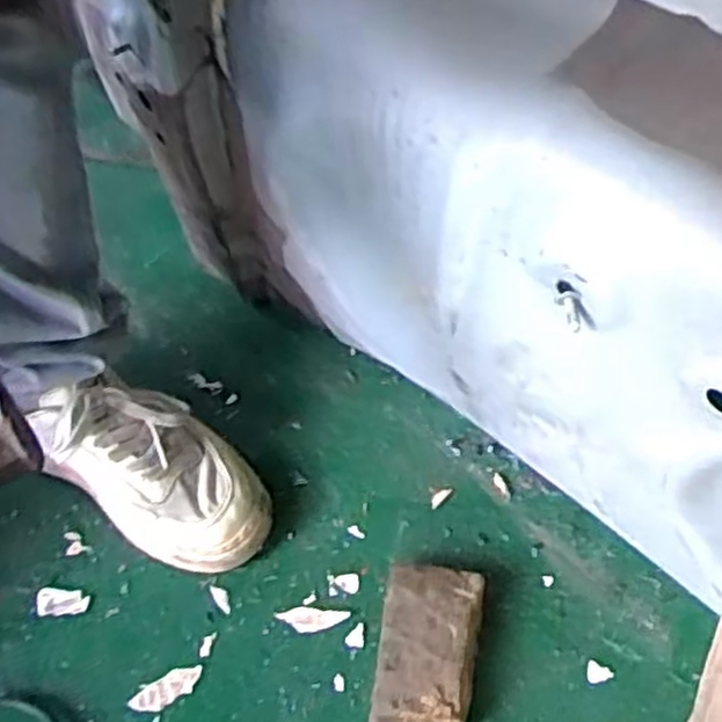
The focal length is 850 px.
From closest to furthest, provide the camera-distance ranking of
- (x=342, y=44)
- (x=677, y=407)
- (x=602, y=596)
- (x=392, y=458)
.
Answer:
(x=677, y=407)
(x=342, y=44)
(x=602, y=596)
(x=392, y=458)

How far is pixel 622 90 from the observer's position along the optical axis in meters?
0.407

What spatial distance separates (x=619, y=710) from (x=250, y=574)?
288 millimetres

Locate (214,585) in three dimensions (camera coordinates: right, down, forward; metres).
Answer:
(-0.113, 0.174, 0.659)

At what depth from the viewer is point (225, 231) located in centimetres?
73.9

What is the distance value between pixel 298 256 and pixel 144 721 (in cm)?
35.7

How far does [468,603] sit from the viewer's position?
2.010 feet

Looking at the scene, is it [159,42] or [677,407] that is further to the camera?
[159,42]

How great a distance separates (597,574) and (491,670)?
116 mm

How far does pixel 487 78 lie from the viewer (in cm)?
43.8

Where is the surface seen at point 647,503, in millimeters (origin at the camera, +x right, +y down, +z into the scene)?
(162, 81, 479)

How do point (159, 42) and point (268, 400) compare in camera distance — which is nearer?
point (159, 42)

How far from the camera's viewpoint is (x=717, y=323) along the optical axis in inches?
14.76

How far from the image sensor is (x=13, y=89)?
19.37 inches

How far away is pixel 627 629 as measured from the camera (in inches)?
24.88

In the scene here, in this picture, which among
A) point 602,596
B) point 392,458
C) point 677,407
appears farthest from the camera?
point 392,458

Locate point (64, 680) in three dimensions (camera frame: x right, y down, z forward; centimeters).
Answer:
(-21.7, 23.4, 62.3)

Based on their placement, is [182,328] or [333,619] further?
[182,328]

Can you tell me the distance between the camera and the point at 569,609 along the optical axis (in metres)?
0.644

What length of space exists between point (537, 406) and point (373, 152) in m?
0.178

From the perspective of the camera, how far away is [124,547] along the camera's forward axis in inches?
27.15

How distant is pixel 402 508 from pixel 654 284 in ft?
1.169

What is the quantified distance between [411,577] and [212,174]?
0.354 m
